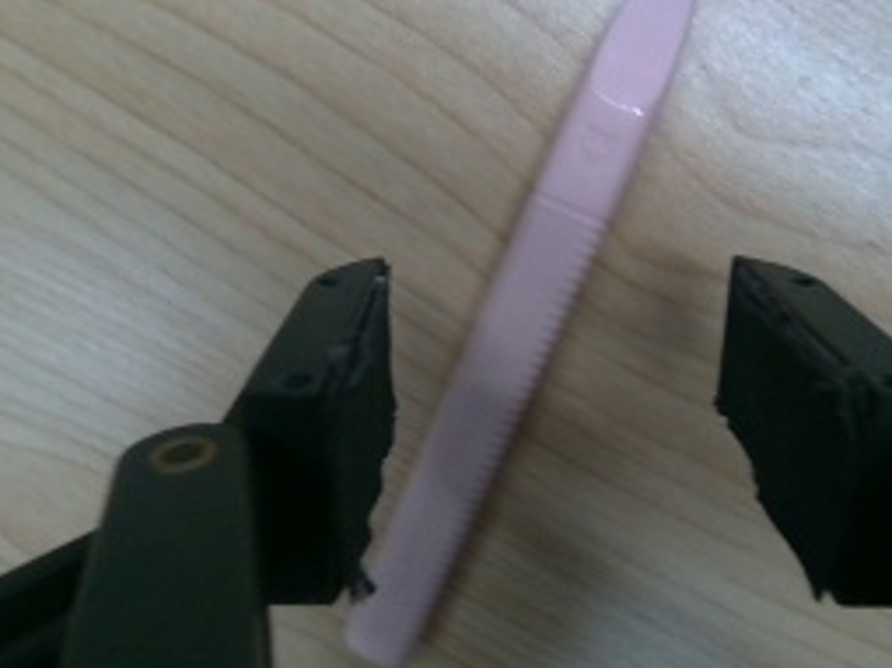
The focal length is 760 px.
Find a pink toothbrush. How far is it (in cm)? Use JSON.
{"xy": [599, 141], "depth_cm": 12.0}
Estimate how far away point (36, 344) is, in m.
0.14
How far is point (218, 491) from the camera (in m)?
0.06
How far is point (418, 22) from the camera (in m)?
0.12
